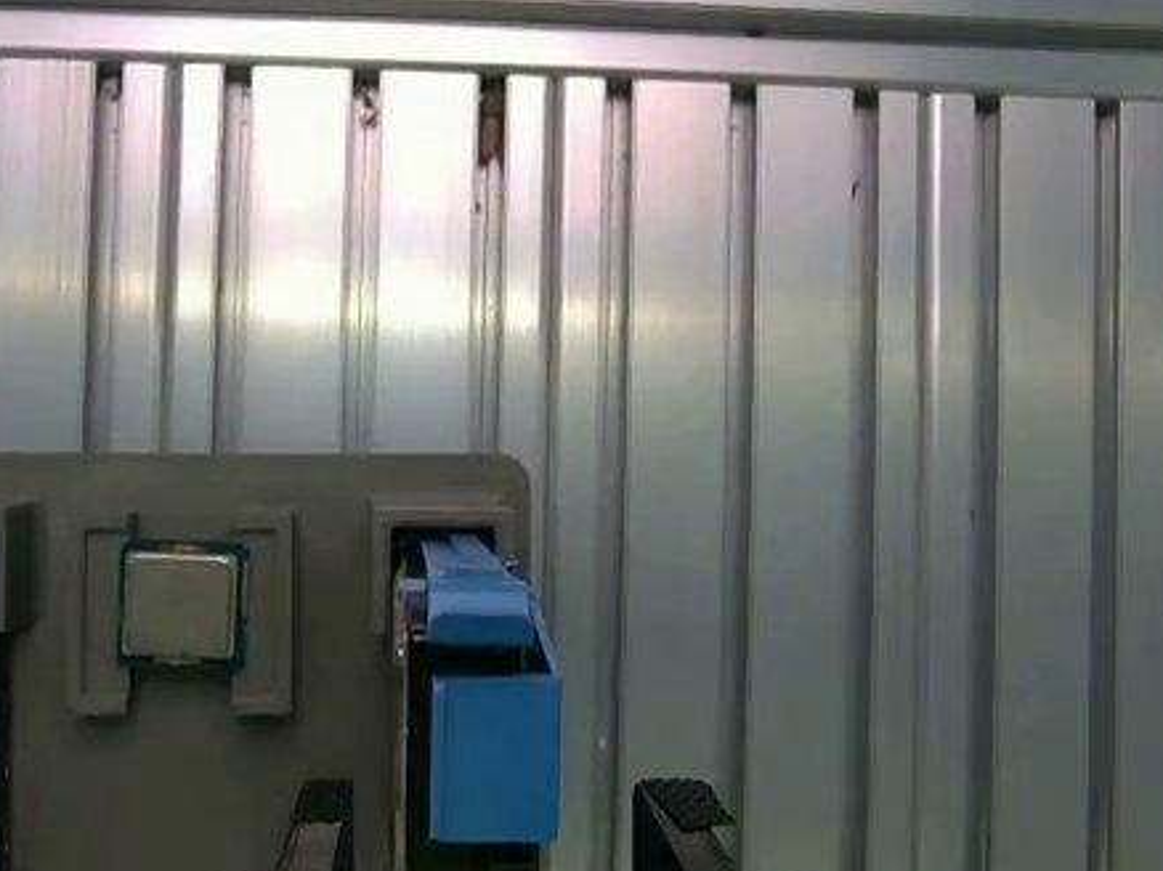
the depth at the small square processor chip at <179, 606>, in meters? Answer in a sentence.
The camera is separated from the small square processor chip at <179, 606> by 0.30 meters.
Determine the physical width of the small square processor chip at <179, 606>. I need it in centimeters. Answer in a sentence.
The real-world width of the small square processor chip at <179, 606> is close to 3 centimeters.
